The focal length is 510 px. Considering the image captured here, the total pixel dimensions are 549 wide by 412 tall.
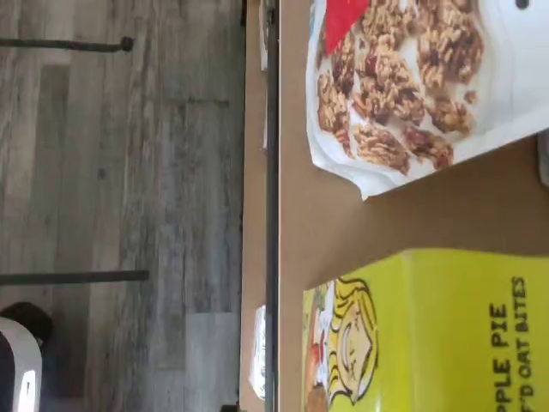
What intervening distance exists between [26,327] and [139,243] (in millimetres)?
270

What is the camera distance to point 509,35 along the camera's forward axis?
147 mm

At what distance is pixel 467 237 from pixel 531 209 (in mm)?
42

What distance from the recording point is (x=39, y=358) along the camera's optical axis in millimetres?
692

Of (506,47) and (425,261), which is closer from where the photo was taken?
(425,261)

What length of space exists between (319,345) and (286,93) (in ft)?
0.48

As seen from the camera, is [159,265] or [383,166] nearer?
[383,166]

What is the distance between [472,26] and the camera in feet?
0.52

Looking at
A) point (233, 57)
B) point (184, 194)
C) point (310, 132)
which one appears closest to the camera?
point (310, 132)

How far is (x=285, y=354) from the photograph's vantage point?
0.26 metres

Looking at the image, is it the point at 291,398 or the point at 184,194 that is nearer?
the point at 291,398

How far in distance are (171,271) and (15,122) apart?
419 mm

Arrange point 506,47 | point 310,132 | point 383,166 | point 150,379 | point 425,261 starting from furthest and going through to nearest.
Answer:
point 150,379
point 310,132
point 383,166
point 506,47
point 425,261

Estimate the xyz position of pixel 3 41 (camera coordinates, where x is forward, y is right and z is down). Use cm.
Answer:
(103.4, -55.5, -34.6)

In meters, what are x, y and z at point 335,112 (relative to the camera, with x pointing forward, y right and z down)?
(0.241, 0.025, -0.048)

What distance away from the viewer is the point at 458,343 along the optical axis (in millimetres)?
115

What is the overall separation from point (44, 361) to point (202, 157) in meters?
0.47

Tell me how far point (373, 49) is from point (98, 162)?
0.89 m

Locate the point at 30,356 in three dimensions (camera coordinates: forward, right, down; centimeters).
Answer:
(66.1, -31.9, 17.9)

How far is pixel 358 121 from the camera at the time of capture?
0.23 m

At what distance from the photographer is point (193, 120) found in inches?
40.94

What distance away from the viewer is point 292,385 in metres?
0.26

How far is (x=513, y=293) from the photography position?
118 millimetres
